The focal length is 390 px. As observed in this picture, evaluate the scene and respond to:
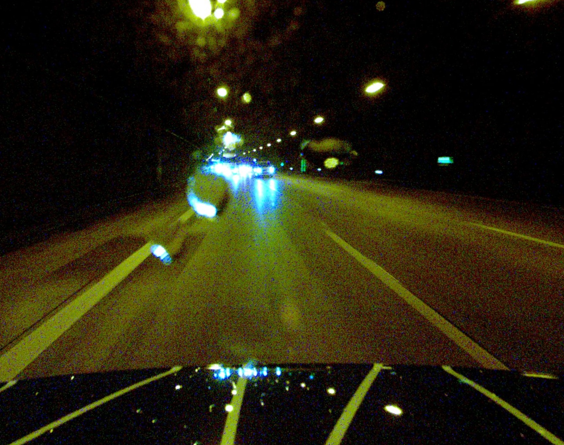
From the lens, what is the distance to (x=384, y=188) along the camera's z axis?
22617 mm

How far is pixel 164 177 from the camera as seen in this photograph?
26.9 m

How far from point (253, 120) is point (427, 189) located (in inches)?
610

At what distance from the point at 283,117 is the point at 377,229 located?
72.5 ft

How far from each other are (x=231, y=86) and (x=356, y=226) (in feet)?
36.7

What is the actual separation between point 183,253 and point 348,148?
1290 inches

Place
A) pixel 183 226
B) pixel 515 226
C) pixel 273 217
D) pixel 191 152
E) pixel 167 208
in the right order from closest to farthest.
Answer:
pixel 515 226 < pixel 183 226 < pixel 273 217 < pixel 167 208 < pixel 191 152

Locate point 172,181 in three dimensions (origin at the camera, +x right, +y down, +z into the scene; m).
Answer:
(-8.72, -3.23, 30.13)

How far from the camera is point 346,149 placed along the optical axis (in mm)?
39004

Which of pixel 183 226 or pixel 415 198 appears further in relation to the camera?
pixel 415 198

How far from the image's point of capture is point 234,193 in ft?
73.3

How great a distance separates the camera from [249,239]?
8750 millimetres

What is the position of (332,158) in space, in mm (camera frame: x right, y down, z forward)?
(5629, -7237, 44471)

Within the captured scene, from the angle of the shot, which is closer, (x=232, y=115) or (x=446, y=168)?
(x=446, y=168)

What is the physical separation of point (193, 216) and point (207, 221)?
1335 millimetres

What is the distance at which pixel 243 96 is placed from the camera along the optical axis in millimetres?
22908

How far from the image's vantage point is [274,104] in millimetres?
26215

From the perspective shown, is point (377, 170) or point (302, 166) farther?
point (302, 166)

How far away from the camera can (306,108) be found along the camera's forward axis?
2751 centimetres

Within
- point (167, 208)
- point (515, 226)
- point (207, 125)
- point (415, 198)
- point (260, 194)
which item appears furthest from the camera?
point (207, 125)

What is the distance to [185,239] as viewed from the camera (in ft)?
29.1

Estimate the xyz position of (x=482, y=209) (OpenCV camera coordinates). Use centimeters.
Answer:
(629, -47, 1300)

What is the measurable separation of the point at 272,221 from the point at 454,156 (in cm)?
1293
